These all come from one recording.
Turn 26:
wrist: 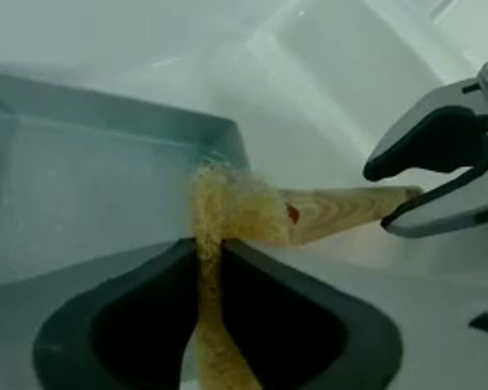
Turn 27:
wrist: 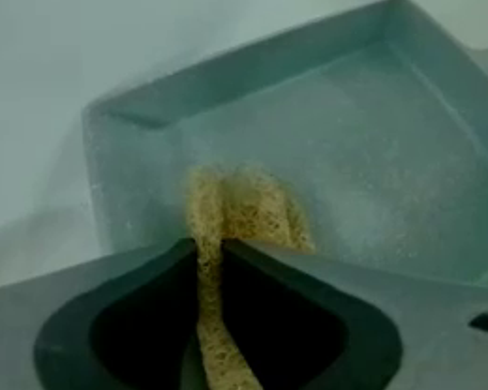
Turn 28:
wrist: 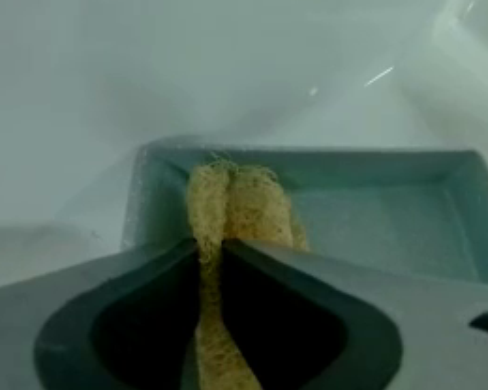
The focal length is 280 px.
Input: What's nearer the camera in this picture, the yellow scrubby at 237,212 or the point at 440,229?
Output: yellow scrubby at 237,212
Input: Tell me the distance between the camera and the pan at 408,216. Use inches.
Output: 6.6
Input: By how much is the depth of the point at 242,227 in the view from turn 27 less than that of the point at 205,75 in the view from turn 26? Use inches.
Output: 5.4
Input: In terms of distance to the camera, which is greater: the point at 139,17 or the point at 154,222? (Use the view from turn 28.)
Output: point at 154,222
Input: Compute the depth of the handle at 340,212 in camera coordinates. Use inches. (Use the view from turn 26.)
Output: 8.3
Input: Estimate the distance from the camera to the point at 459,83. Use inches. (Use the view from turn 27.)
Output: 5.4
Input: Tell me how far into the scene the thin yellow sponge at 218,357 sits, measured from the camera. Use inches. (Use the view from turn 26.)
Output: 5.0
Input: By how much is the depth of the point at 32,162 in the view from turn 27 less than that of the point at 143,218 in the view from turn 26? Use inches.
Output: 2.7
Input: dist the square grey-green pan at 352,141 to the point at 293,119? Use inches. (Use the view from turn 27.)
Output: 1.3
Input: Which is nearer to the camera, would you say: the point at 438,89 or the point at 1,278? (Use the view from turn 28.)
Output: point at 1,278
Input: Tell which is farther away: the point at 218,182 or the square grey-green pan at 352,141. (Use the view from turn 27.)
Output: square grey-green pan at 352,141
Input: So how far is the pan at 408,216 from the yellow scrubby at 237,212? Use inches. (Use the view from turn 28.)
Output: 4.3
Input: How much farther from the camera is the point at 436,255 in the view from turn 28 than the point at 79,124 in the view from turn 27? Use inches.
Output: 1.6
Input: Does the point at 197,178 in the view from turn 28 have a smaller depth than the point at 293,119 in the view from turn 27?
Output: Yes.
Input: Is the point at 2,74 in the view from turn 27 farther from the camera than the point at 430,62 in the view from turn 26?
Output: No.
